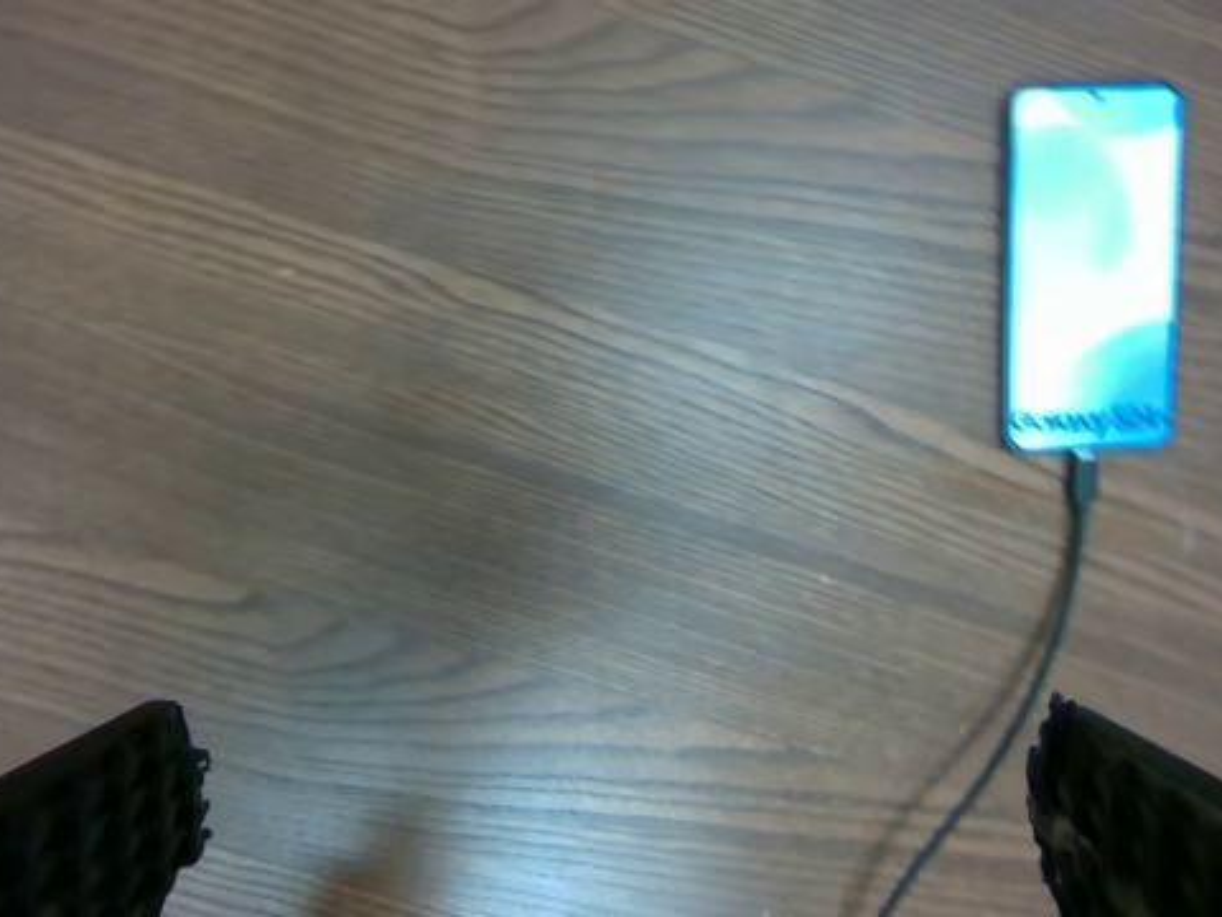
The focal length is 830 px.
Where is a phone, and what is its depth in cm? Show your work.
Location: (1093, 149)
Edges: (1092, 447), (1095, 85)
Size in the image = sqrt((1095 - 1092)**2 + (447 - 85)**2) = 362 px
Actual size ~ 15.6 cm
Depth = focal length * actual size / size in the image = 830 * 15.6 / 362 = 35.8 cm
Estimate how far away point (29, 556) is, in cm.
36.3
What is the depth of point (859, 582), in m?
0.377
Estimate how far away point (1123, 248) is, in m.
0.359
